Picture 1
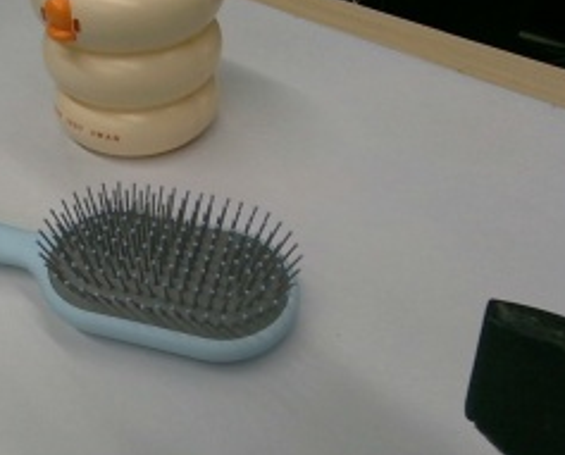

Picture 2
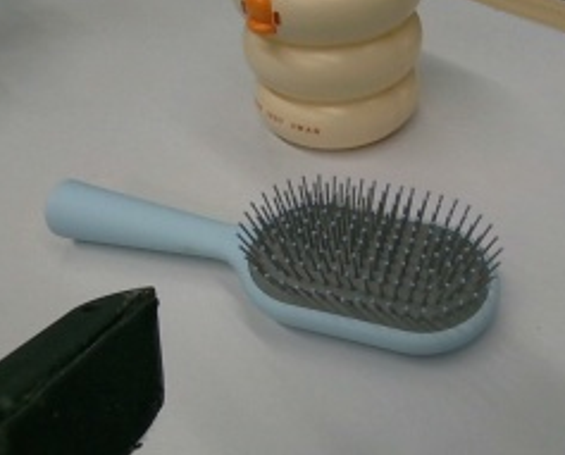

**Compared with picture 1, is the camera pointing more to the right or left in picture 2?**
Left.

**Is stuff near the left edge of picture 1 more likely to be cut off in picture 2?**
No.

